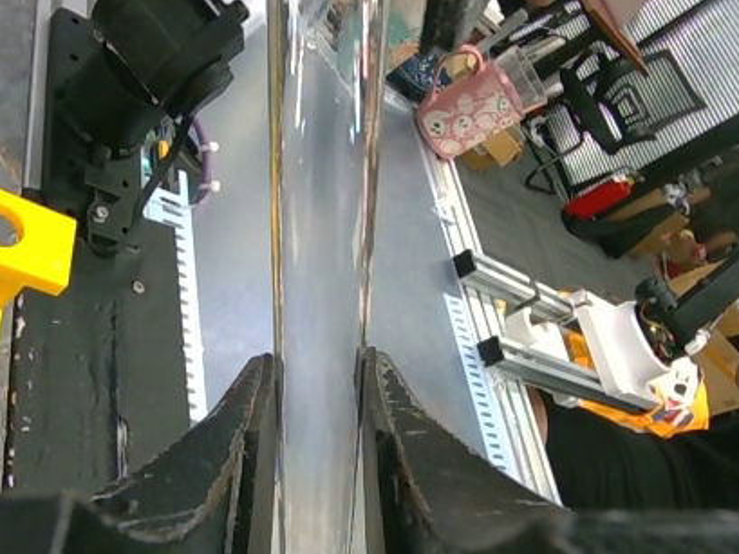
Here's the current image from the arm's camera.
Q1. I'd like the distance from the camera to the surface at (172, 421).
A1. The estimated depth of the surface at (172, 421) from the camera is 43.3 cm.

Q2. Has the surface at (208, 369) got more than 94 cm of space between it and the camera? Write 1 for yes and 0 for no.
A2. 0

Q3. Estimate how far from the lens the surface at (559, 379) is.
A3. The camera sees the surface at (559, 379) at a depth of 87.4 cm.

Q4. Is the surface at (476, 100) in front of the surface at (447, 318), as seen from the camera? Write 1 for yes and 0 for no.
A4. 0

